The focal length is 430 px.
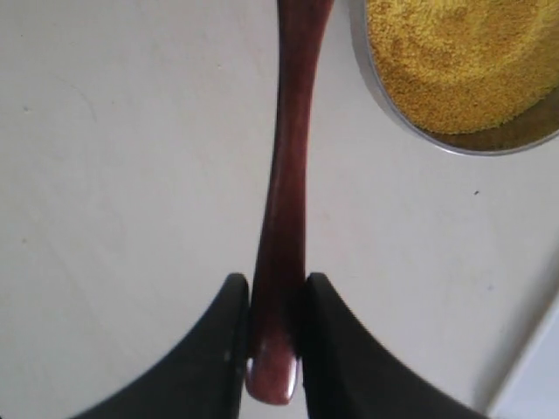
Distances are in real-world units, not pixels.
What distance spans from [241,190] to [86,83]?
0.105 meters

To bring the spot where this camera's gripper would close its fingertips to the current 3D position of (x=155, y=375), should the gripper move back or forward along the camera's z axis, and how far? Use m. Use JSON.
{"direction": "back", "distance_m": 0.049}

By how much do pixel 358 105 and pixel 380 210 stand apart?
7.2cm

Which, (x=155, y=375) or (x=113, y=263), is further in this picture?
(x=113, y=263)

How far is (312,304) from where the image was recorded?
98 mm

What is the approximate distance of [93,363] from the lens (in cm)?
28.6

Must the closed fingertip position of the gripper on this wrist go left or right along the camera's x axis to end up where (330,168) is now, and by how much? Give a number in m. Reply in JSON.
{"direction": "right", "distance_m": 0.034}

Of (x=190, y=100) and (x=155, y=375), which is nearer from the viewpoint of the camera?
(x=155, y=375)

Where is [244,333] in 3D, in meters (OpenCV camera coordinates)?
(-0.007, 0.031, 0.095)

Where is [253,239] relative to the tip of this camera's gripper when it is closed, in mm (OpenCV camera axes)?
(-15, 0, 157)

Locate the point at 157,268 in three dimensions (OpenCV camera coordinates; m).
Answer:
(-0.076, 0.049, 0.274)

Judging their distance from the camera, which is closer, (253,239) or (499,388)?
(253,239)

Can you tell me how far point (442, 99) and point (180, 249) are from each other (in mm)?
175

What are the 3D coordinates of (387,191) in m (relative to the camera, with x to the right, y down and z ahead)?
(0.071, 0.000, 0.281)

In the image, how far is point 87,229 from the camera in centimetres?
26.0

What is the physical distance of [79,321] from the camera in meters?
0.276

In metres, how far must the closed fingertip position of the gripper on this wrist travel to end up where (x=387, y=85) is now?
0.138

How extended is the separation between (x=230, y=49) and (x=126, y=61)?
5.7 centimetres

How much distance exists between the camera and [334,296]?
0.102m

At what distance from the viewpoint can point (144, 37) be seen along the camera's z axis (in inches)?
9.20

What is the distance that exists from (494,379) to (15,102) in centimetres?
38.2

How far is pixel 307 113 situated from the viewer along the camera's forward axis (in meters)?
0.109

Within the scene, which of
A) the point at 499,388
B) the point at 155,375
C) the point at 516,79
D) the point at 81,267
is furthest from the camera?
the point at 499,388

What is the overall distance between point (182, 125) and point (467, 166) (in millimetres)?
183

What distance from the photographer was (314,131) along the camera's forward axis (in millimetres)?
262

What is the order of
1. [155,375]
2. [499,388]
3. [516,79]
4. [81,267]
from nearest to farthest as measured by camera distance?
[155,375], [516,79], [81,267], [499,388]

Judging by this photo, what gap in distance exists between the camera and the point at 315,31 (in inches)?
4.20
